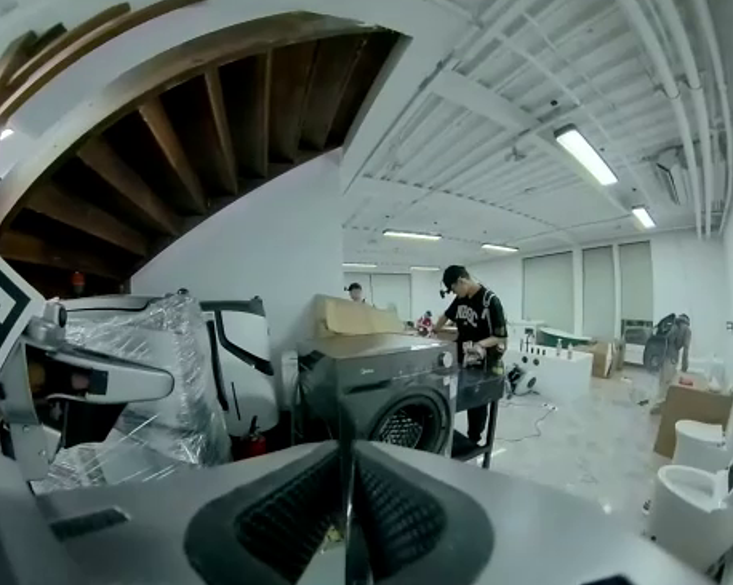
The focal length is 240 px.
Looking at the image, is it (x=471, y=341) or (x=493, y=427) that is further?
(x=471, y=341)

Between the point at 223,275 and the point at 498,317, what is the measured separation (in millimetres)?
2097

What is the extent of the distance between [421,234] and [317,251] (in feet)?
9.592

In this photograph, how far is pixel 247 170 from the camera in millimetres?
1637

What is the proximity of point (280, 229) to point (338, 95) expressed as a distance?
106.6 cm

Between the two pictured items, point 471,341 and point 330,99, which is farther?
point 471,341

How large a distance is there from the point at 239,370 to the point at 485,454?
5.498 feet

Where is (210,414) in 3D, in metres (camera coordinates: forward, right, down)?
(0.644, -0.517, 0.398)

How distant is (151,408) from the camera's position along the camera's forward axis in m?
0.433

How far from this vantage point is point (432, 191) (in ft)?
10.829

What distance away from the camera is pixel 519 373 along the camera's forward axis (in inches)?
120.70

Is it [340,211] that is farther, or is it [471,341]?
[340,211]

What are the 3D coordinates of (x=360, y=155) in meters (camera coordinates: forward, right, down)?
(2.050, -0.037, -1.231)

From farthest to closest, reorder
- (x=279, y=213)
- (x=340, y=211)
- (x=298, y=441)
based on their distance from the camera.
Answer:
(x=340, y=211)
(x=279, y=213)
(x=298, y=441)

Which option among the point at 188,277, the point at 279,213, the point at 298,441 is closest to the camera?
the point at 298,441

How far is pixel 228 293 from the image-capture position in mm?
1684

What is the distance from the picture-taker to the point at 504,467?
4.902 feet

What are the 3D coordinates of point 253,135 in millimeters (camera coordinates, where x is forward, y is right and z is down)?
(1272, -666, -982)

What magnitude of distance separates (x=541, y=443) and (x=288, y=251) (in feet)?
9.439

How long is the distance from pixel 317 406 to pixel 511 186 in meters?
3.636

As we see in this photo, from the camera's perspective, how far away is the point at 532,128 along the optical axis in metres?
1.586

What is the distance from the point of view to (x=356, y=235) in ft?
16.830

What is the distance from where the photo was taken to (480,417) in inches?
69.45
